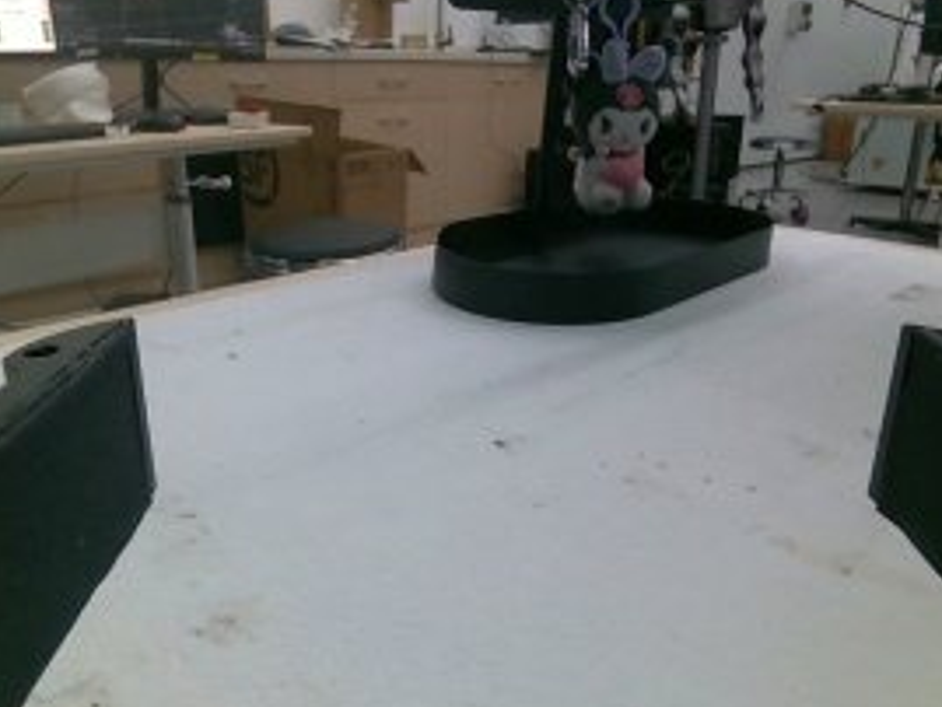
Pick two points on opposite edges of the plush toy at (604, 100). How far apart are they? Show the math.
True span ≈ 5.8 cm
Opposite edges: (571, 96), (654, 107)
Span in pixels = sqrt((654 - 571)^2 + (107 - 96)^2) = 84 px
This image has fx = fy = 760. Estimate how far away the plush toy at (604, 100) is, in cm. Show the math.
Distance = focal length * true span / span in pixels = 760 * 5.8 / 84 = 52.5 cm
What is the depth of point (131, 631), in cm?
19.1
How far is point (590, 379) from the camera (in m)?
0.35
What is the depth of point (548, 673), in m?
0.18
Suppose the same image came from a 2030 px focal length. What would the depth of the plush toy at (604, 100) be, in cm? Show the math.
Distance = focal length * true span / span in pixels = 2030 * 5.8 / 84 = 140.2 cm
